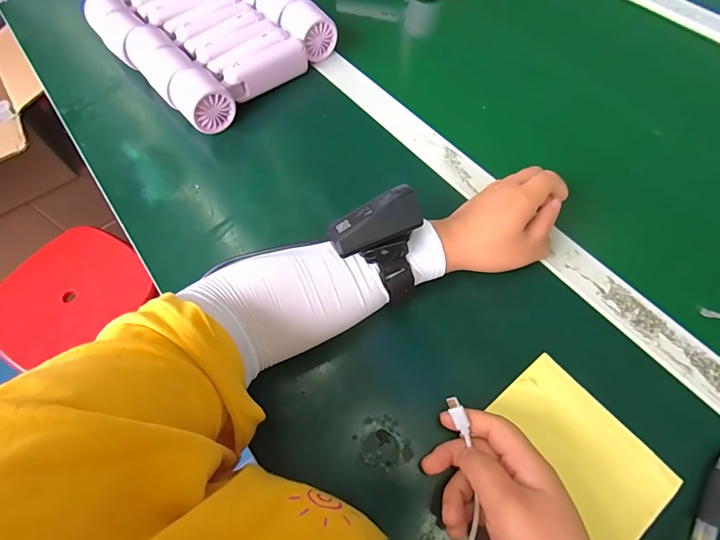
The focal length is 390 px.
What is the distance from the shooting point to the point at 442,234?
32.3cm

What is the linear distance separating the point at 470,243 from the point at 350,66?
334 millimetres

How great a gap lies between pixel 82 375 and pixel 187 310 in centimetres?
6.6

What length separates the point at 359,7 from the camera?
61.6 cm

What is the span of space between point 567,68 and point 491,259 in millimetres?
400

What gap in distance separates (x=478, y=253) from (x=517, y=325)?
0.235ft

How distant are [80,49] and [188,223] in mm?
370

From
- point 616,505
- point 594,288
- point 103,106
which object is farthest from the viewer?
point 103,106

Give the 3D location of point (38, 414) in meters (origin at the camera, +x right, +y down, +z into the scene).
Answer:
(-0.128, 0.057, 0.154)

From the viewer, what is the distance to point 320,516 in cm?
21.2

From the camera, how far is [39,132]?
820mm

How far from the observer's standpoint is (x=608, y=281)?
34.9 centimetres

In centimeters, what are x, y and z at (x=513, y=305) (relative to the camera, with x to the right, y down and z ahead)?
(13.4, 3.1, 33.9)

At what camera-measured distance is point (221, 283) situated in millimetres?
285

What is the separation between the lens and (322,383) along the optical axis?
32.5 centimetres

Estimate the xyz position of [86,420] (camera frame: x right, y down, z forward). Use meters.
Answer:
(-0.111, 0.061, 0.158)

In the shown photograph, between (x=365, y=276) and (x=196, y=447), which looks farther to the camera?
(x=365, y=276)

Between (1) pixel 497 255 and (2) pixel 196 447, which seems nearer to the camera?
(2) pixel 196 447

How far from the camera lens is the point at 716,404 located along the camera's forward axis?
11.71 inches

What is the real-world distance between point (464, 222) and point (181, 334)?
0.758 feet

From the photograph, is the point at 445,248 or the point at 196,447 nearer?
the point at 196,447

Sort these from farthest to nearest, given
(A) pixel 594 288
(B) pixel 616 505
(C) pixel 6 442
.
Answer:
(A) pixel 594 288 > (B) pixel 616 505 > (C) pixel 6 442

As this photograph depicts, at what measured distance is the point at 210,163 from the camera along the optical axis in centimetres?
46.4
